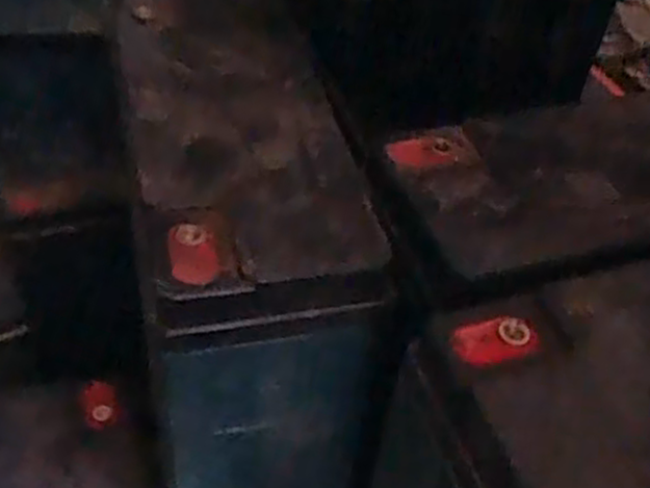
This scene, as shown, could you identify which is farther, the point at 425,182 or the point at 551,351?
the point at 425,182

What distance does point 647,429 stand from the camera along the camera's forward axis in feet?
0.63

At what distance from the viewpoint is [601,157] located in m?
0.28

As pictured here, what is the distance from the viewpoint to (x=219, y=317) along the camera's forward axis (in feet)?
0.77

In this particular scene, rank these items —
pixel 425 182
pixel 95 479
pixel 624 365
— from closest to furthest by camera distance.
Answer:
pixel 624 365
pixel 425 182
pixel 95 479

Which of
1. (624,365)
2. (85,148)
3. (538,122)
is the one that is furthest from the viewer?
(85,148)

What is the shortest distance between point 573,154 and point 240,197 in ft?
0.38

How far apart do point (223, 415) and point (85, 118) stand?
0.787ft

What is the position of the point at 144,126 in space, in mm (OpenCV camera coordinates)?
(-62, -40, 275)

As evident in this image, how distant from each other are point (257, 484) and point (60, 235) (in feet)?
0.72

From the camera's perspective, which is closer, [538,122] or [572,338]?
[572,338]

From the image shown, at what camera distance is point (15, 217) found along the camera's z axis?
45.9 centimetres

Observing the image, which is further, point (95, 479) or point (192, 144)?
point (95, 479)

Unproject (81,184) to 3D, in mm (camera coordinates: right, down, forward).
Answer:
(-140, -34, 465)

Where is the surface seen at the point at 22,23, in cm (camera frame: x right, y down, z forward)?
(-15.1, -11.0, 40.5)

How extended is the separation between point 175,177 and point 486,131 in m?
0.11

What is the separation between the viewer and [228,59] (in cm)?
30.8

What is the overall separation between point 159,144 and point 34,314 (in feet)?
0.65

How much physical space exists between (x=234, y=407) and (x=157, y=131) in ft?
0.32

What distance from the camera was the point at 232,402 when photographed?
0.27 metres

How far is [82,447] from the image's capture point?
1.234 ft

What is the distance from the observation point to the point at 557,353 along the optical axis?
20.8 centimetres

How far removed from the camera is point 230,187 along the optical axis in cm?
25.8
